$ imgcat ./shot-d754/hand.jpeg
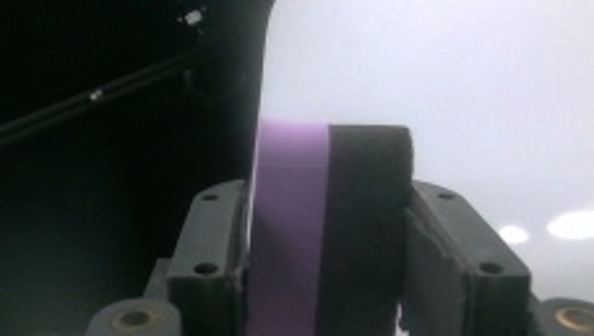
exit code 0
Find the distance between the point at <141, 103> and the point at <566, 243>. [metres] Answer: 1.3
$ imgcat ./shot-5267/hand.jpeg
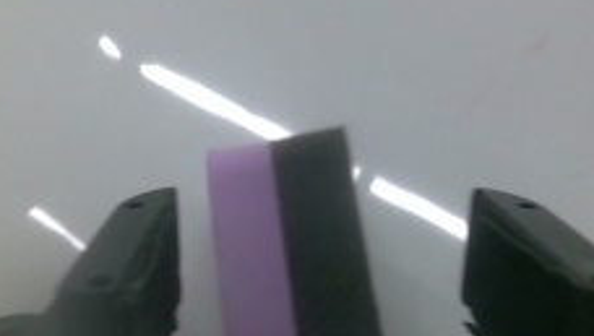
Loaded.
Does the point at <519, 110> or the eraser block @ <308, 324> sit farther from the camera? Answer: point at <519, 110>
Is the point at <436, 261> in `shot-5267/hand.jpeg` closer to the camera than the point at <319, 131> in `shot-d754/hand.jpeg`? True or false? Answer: False
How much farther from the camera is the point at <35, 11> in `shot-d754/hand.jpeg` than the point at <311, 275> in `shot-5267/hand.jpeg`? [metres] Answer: 1.1
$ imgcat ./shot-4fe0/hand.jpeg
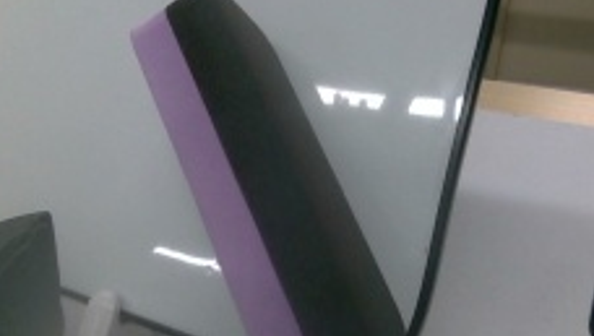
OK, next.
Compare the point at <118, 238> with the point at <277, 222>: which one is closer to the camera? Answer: point at <277, 222>
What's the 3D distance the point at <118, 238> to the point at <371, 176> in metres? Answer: 0.1
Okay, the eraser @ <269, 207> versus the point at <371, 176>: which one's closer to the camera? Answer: eraser @ <269, 207>
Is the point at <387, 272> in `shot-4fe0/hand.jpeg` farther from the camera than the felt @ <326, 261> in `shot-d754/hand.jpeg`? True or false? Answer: True
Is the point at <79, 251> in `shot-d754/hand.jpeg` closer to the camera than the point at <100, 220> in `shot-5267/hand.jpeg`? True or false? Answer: False
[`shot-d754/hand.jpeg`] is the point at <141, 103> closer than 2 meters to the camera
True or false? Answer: True
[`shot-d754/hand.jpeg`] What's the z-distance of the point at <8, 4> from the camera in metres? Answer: 1.2
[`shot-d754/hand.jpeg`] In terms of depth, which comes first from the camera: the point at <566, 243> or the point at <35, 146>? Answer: point at <566, 243>
